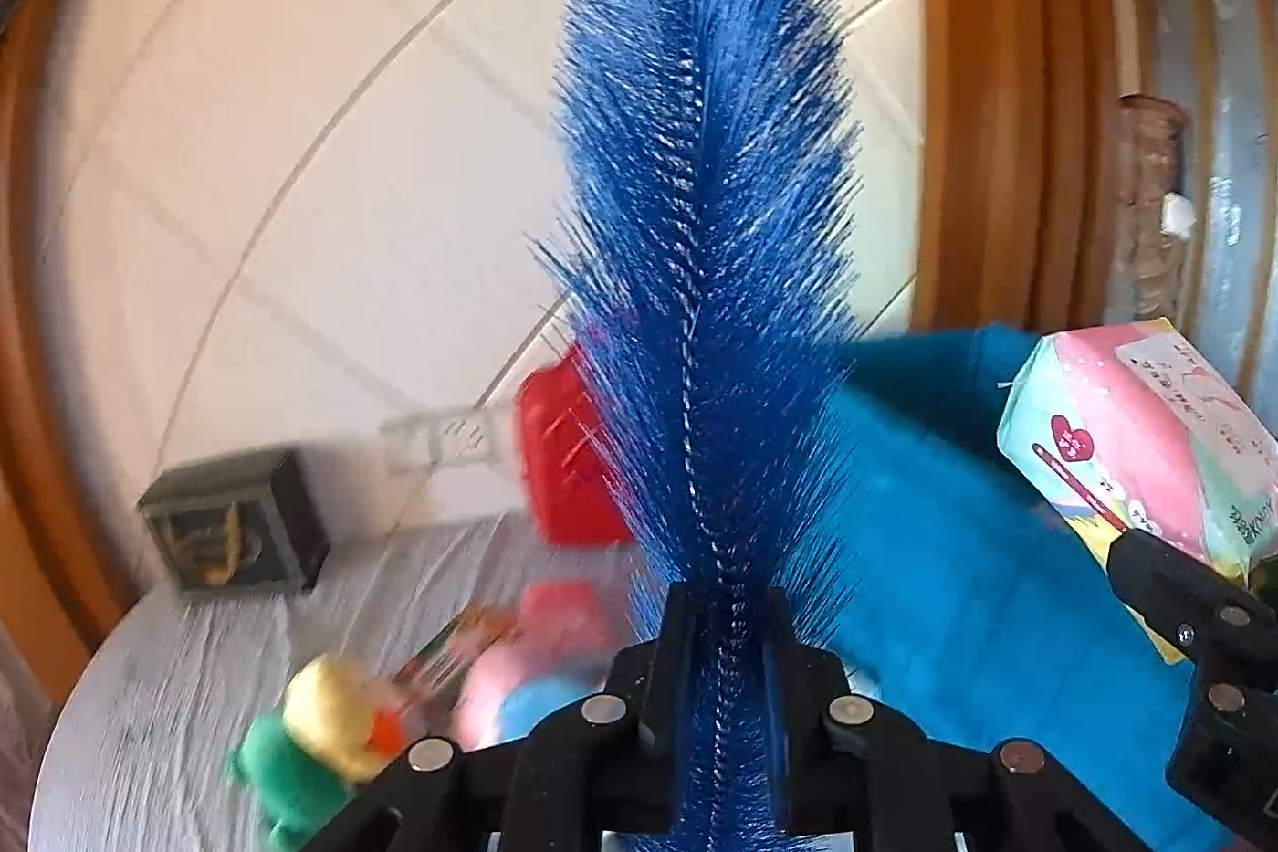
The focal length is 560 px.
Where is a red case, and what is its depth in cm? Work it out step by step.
Position in the image: (573, 505)
Endpoints: (538, 371), (587, 545)
Span in pixels = √((587 - 538)² + (545 - 371)²) = 181 px
True span ≈ 22.9 cm
Distance from the camera = focal length × true span / span in pixels = 560 × 22.9 / 181 = 70.9 cm
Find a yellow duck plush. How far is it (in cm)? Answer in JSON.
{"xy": [335, 716], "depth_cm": 32.8}
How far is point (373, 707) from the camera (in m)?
0.373
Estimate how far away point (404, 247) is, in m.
0.604
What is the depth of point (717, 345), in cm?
11.1
